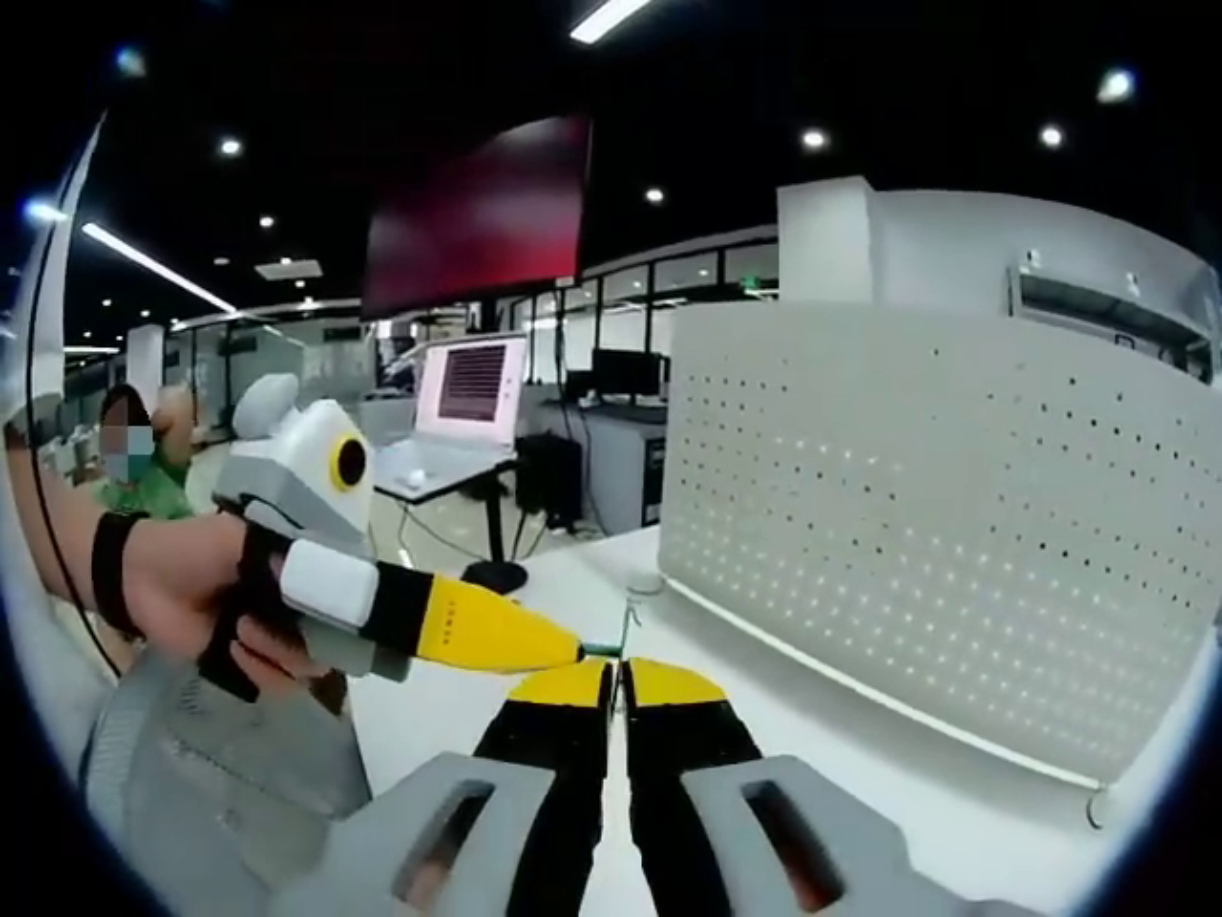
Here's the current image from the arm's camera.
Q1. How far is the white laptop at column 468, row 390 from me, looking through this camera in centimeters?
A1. about 80.1 centimetres

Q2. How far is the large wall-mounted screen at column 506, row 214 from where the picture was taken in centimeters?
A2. about 57.1 centimetres

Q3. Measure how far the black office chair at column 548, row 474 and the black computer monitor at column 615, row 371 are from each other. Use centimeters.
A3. about 90.6 centimetres

